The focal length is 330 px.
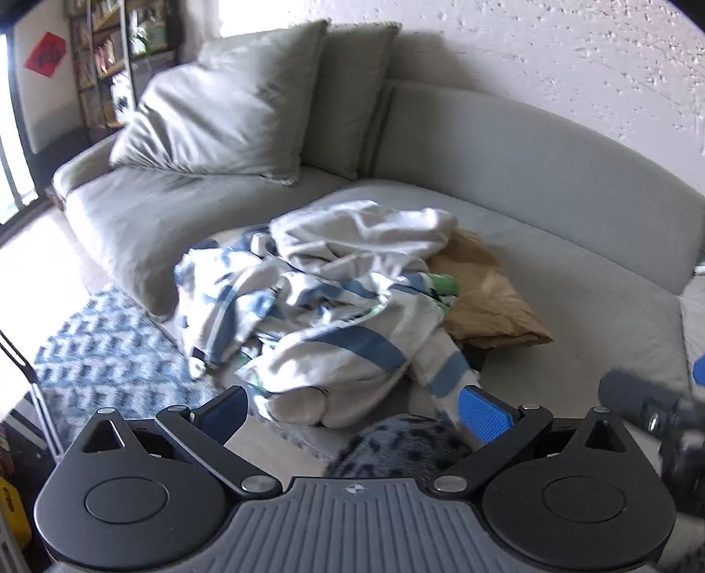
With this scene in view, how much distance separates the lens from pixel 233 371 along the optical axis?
0.361 meters

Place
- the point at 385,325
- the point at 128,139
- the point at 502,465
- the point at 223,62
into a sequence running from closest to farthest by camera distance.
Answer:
the point at 502,465 → the point at 385,325 → the point at 223,62 → the point at 128,139

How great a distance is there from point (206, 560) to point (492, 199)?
0.796 meters

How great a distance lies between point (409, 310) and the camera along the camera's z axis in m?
0.288

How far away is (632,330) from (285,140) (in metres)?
0.826

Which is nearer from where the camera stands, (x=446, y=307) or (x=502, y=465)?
(x=502, y=465)

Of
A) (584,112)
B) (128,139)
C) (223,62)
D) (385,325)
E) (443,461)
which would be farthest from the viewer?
(128,139)

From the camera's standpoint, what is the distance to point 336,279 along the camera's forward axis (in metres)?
0.337

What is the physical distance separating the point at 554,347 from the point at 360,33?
86.6 cm

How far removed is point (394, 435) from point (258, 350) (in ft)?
0.603

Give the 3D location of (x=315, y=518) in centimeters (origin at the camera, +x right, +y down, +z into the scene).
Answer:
(-0.8, 3.8, 4.9)

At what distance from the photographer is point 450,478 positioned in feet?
0.198

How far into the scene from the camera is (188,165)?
0.788 meters

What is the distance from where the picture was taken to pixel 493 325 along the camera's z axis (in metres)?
0.345

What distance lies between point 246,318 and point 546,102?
0.837 metres

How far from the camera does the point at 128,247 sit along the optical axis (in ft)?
1.728

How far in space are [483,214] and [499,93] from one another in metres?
0.374

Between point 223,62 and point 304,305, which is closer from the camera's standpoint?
point 304,305

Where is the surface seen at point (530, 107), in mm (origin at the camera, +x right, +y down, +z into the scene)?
(422, -482, 599)

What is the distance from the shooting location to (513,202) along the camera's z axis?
66.6 cm

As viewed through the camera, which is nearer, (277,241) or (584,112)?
(277,241)

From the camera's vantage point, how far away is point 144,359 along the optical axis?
756 mm

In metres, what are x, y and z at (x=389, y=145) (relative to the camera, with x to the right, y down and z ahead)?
(0.086, -0.426, 0.790)
